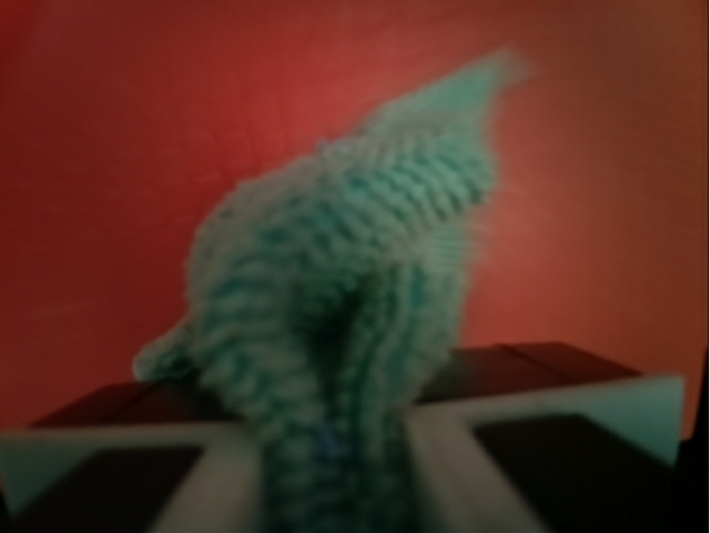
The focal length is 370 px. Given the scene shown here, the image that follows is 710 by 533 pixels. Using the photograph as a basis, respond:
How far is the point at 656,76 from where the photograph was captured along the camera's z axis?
8.3cm

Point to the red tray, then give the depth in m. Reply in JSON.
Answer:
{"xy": [123, 146], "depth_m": 0.087}

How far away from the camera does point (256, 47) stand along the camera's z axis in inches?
3.33

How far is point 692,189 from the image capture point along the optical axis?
8.7cm

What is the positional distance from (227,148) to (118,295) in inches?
1.85

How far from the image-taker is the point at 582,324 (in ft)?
0.31

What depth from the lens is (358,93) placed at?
0.09m

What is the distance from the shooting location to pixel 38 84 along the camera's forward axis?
0.09m

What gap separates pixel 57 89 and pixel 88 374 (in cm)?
7.4

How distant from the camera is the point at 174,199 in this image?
8.9 centimetres

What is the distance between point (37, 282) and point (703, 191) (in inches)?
7.07

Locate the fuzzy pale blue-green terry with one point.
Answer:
(345, 334)

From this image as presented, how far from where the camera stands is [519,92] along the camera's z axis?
0.283 feet

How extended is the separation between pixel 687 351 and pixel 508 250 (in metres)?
0.06

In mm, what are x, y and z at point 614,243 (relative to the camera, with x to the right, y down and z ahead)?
(72, -7, 90)

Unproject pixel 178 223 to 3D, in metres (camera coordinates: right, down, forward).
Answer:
(-0.039, -0.012, 0.090)
